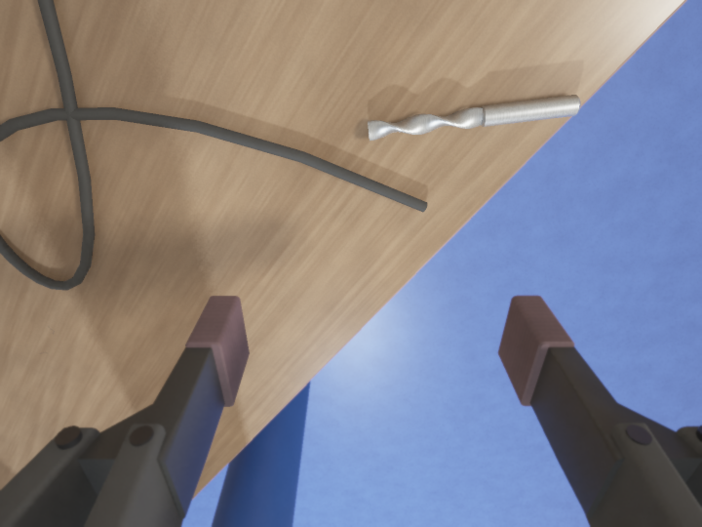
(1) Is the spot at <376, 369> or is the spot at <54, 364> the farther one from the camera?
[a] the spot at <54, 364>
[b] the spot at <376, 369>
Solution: b
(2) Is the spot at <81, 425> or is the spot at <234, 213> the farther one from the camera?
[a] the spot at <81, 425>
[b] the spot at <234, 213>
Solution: a
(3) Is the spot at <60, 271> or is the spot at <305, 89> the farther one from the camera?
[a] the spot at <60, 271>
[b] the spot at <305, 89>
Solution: a
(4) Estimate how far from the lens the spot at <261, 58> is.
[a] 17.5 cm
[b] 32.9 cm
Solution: a
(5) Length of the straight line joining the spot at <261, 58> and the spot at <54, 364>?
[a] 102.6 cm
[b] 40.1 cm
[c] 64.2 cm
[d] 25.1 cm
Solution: d
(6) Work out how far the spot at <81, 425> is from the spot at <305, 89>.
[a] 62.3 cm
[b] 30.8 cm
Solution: b
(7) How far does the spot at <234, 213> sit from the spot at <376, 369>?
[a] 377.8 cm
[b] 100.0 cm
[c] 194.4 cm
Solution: b
